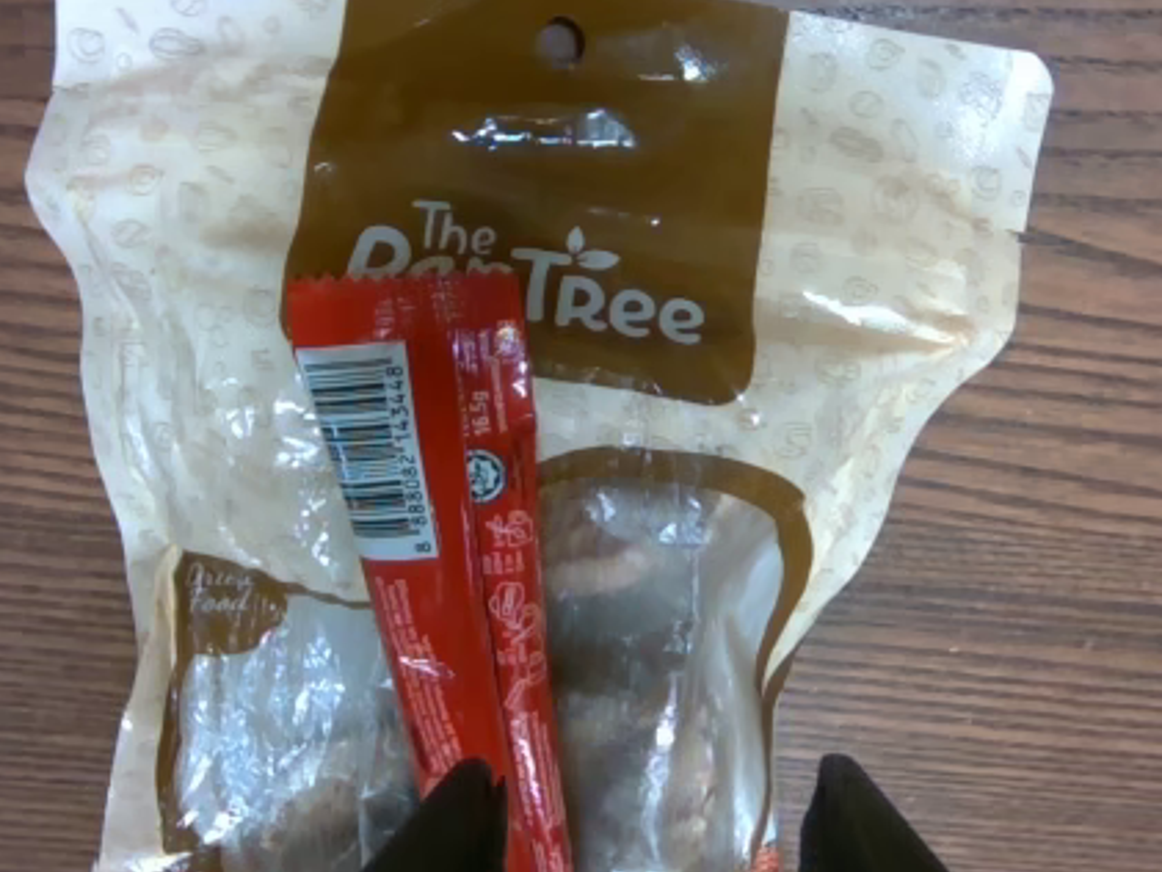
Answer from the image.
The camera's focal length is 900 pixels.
Prompt: If this photo were flipped top-to-bottom, would the barcode appear to the left or right of the packet at (741, 186)?
A: left
B: right
Response: A: left

Prompt: Were the photo printed and hung upside down on a wall, which of the barcode or the packet at (741, 186) would be seen nearer the ceiling?
A: the barcode
B: the packet
Response: A: the barcode

Prompt: In image pixels, stepping by dx = x of the packet at (741, 186) minus x of the barcode moves you which way, right or left?
A: right
B: left
Response: A: right

